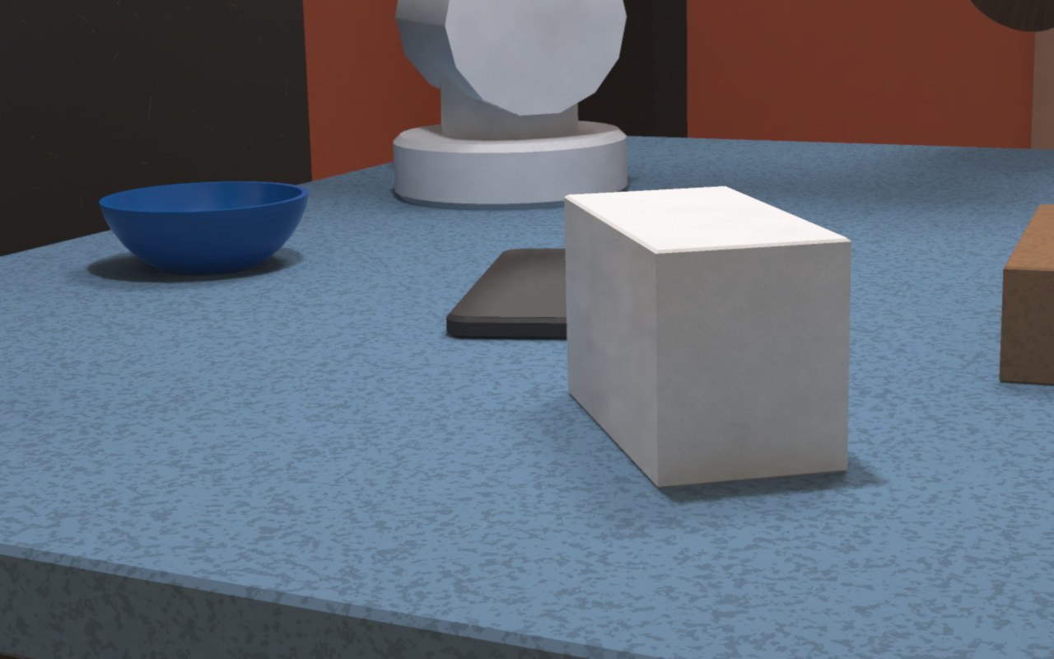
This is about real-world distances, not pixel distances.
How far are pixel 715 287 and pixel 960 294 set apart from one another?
0.889 ft

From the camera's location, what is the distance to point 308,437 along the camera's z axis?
0.519m

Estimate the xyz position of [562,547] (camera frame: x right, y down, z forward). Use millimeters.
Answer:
(9, 52, 421)

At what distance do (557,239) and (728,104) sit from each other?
3066 mm

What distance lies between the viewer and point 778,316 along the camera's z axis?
0.459 meters

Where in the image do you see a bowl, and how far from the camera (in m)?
(206, 230), 0.746 m

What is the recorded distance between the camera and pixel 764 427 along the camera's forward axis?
46.5 cm

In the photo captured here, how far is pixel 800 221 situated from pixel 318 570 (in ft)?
0.559

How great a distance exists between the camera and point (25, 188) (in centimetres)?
111.2

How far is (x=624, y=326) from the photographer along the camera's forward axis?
0.485 m

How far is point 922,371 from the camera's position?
0.578 metres

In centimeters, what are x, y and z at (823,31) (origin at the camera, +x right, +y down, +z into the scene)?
(66.8, -67.0, 396.0)

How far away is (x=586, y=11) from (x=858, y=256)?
0.233 metres

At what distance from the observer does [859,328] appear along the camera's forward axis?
0.642 m

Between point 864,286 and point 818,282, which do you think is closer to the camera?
point 818,282

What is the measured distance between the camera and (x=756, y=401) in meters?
0.463

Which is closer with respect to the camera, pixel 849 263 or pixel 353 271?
pixel 849 263

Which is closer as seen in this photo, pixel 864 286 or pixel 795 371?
pixel 795 371
